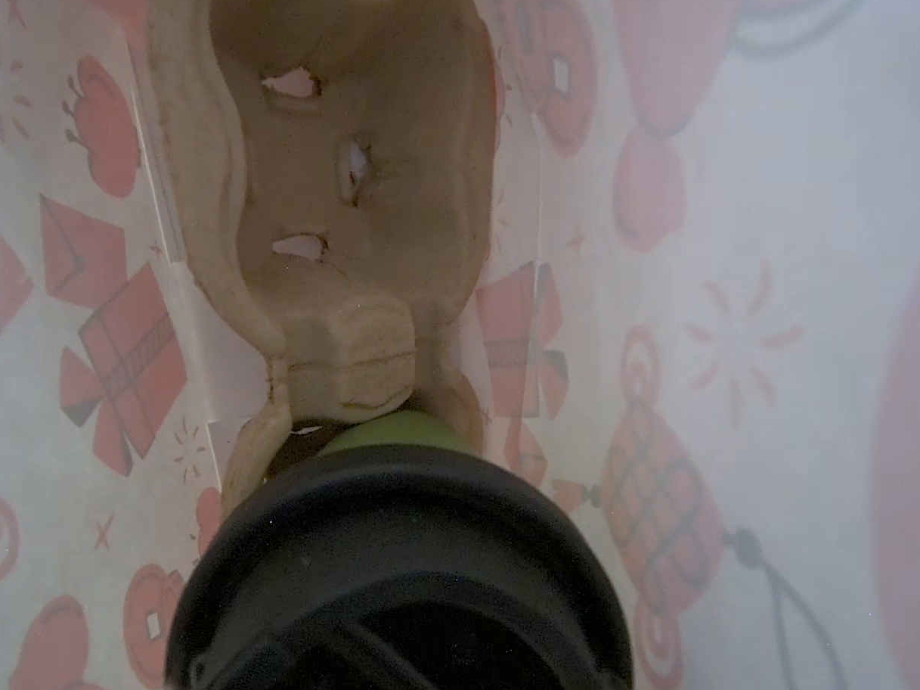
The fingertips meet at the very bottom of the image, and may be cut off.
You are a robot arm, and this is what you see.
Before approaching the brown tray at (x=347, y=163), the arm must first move 1.4 cm to the left and 7.7 cm up.
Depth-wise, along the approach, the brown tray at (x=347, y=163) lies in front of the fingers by 10.6 cm.
